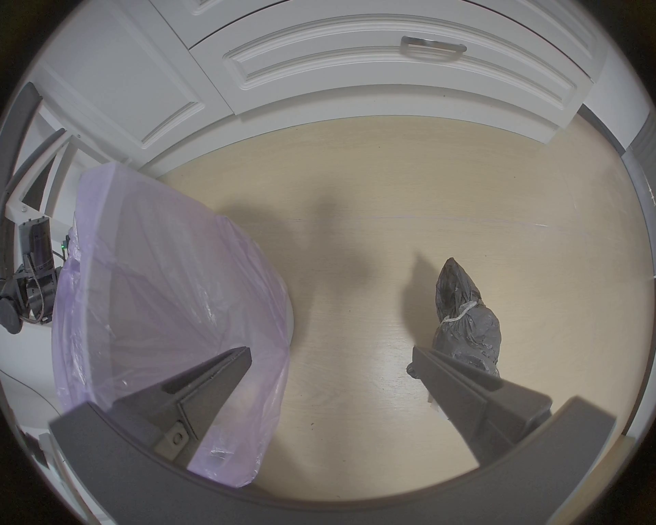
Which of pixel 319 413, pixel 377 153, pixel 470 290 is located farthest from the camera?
pixel 377 153

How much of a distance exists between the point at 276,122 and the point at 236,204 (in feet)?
0.718

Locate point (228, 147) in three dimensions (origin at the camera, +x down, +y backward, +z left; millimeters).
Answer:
(-315, -393, 272)

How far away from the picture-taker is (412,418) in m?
0.187

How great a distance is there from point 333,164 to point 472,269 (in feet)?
0.959

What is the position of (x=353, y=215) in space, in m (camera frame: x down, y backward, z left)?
(-0.075, -0.273, -0.041)

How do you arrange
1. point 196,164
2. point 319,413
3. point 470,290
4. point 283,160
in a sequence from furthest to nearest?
1. point 196,164
2. point 283,160
3. point 319,413
4. point 470,290

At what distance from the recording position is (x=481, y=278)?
21.0cm

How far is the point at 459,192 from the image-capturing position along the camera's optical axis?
0.244m

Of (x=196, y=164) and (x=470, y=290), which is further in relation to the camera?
(x=196, y=164)

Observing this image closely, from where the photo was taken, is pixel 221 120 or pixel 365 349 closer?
pixel 365 349

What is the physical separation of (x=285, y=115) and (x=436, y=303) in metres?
0.453

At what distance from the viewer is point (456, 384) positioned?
5.3 cm

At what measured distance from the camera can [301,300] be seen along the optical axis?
260mm

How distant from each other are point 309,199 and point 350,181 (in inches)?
3.07

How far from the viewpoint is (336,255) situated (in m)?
0.264

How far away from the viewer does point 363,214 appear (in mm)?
270

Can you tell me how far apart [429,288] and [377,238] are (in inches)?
4.07

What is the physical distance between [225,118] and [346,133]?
286 mm

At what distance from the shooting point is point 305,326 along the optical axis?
25.0cm

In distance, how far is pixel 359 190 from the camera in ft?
0.922

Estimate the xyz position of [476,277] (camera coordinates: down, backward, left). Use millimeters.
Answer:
(21, -212, -217)
